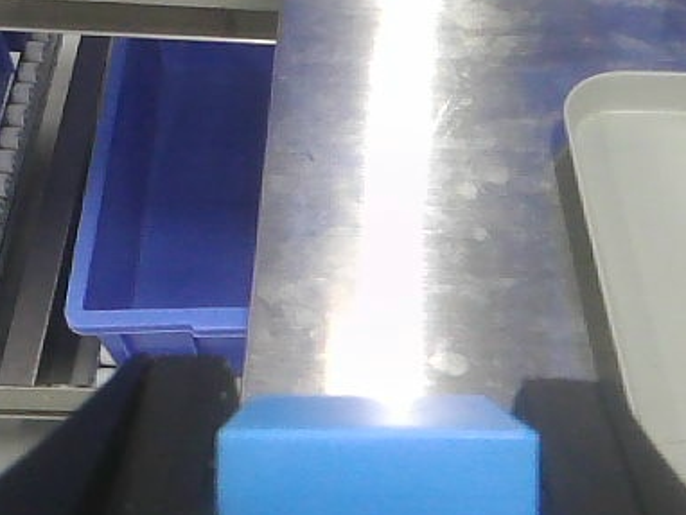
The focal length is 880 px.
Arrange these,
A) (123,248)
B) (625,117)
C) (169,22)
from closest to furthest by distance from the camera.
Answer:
(625,117) < (169,22) < (123,248)

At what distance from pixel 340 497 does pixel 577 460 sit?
2.6cm

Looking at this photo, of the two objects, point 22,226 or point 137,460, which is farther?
point 22,226

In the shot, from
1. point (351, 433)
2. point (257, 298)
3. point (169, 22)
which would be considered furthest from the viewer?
point (169, 22)

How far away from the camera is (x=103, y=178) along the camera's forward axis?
851 mm

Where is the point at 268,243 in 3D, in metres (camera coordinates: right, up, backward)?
(-0.030, 0.006, -0.357)

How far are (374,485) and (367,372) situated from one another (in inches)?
9.22

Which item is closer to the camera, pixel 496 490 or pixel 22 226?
pixel 496 490

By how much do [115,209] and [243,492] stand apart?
0.823 meters

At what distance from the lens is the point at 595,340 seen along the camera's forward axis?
1.094ft

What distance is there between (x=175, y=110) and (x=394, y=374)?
2.626 ft

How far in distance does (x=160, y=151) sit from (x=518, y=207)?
27.81 inches

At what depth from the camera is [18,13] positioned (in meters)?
0.583

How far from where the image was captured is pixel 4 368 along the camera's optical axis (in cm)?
95.8

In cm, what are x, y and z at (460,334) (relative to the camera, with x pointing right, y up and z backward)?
(4.5, -2.9, -33.5)

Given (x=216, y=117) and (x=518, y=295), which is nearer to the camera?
(x=518, y=295)

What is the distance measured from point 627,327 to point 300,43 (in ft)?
0.693

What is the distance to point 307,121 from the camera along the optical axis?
1.321 ft

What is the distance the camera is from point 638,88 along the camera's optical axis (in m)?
0.403

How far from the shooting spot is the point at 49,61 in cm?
120.9

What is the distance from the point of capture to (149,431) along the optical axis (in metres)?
0.103

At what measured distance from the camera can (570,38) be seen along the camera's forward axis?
447 millimetres

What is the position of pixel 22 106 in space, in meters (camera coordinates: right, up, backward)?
(-0.423, 0.199, -1.173)
